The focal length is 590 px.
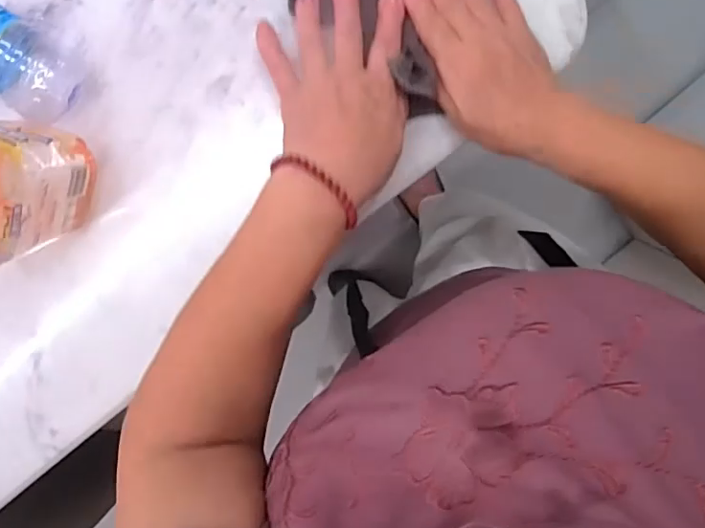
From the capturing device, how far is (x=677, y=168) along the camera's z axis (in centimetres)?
32.0

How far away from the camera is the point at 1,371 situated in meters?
0.473

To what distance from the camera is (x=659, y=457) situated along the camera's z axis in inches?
7.01

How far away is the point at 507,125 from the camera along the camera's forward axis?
38.0cm

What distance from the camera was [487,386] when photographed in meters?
0.240

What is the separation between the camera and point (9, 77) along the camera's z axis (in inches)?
13.98

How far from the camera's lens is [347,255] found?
123.5cm

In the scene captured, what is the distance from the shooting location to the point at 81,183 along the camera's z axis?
391 millimetres
